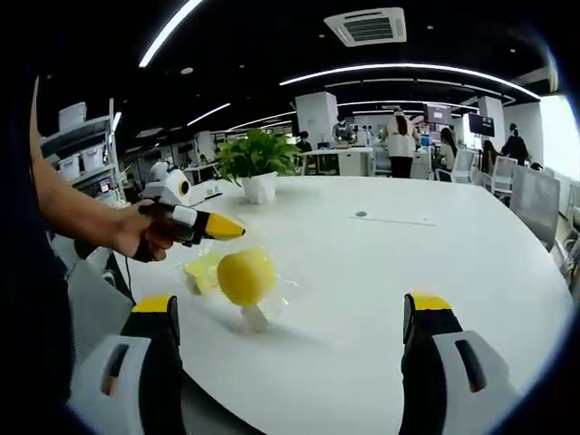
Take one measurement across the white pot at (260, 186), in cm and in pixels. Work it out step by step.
Real span ≈ 13.1 cm
Edges: (245, 192), (274, 186)
Apparent span = sqrt((274 - 245)^2 + (192 - 186)^2) = 30 px
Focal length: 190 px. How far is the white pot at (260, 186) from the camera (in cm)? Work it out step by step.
Depth = focal length * real span / apparent span = 190 * 13.1 / 30 = 83.0 cm
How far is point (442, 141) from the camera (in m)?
1.917
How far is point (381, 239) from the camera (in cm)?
43.5
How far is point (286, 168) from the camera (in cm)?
82.7
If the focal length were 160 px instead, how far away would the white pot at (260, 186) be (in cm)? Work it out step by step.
Depth = focal length * real span / apparent span = 160 * 13.1 / 30 = 69.9 cm
